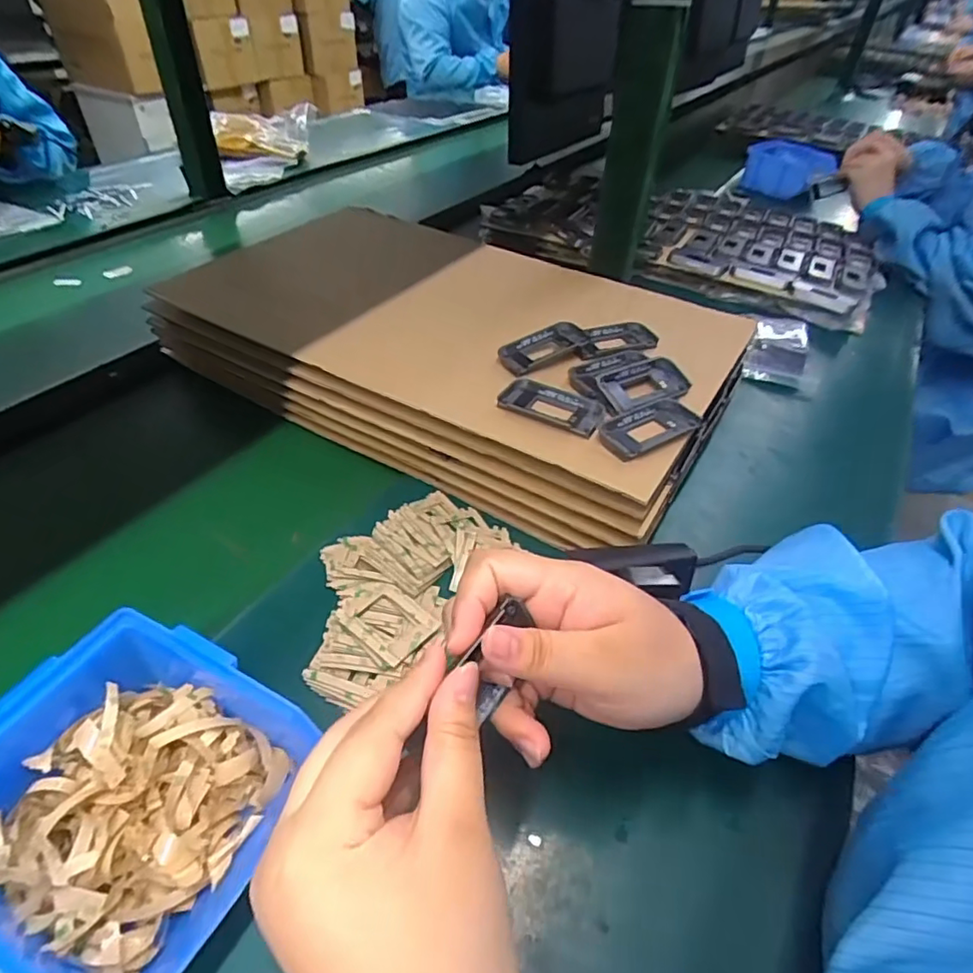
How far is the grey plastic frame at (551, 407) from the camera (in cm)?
44.0
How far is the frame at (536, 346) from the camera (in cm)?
49.7
